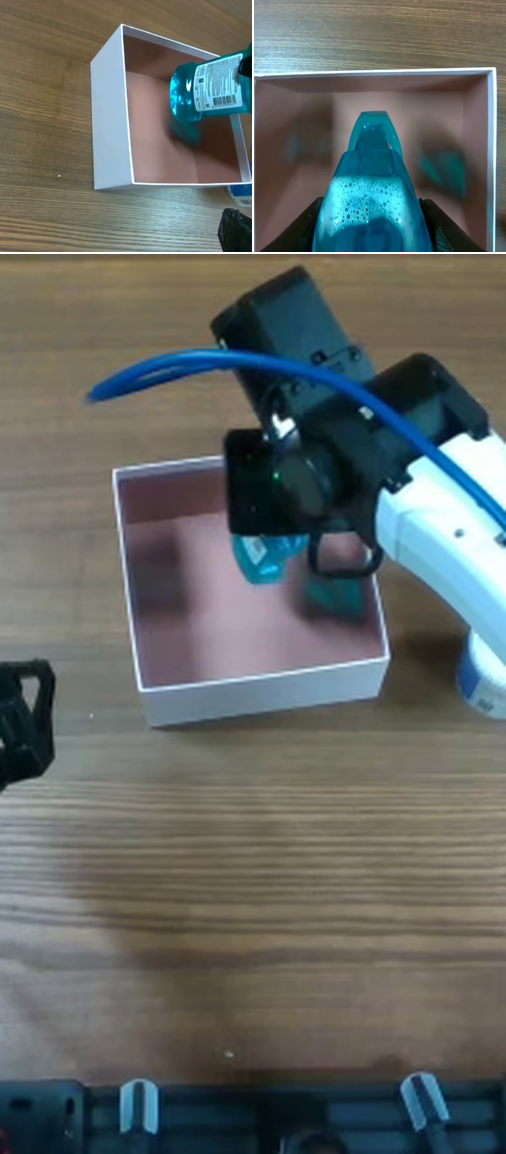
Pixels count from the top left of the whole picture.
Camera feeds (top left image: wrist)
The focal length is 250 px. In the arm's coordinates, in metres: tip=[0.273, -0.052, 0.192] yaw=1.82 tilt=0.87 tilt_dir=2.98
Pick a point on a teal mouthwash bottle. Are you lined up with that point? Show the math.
Teal mouthwash bottle: at (231, 77)
Where the gripper would land if lowered straight down: (21, 215)
Offset right in the picture ≈ 0.179 m
Offset up in the picture ≈ 0.143 m
Picture right, in the arm's axes = (cos(yaw), sin(yaw)) = (cos(1.82), sin(1.82)) = (-0.247, 0.969)
Picture up, in the arm's axes = (-sin(yaw), cos(yaw)) = (-0.969, -0.247)
Move = offset right × picture right + offset up × picture up = 0.179 × (-0.247, 0.969) + 0.143 × (-0.969, -0.247) = (-0.183, 0.138) m
Goal = tip + move = (0.273, -0.052) + (-0.183, 0.138) = (0.090, 0.086) m
Length of the move = √((-0.183)² + 0.138²) = 0.229 m
Lined up (within 0.02 m)? 0.229 ≥ 0.02, so no
